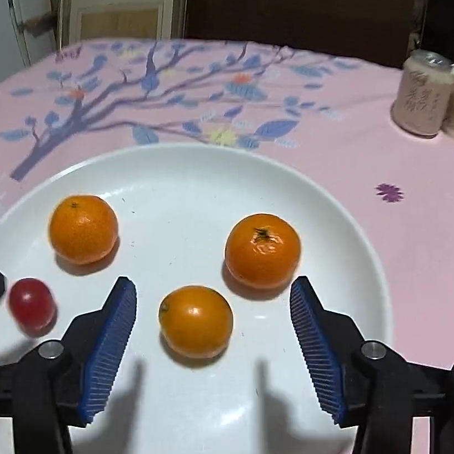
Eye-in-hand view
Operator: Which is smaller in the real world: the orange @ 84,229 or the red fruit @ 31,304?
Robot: red fruit
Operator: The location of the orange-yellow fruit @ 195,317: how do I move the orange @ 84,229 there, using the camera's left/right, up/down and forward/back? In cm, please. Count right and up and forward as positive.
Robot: 7.1, -3.7, -4.2
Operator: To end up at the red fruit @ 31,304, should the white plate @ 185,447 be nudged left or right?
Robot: left
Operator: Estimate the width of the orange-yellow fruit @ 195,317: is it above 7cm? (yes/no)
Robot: No
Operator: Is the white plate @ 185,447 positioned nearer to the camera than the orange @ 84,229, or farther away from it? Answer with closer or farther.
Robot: closer
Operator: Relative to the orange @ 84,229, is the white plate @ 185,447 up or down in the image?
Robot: down
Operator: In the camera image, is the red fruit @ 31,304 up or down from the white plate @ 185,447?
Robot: up
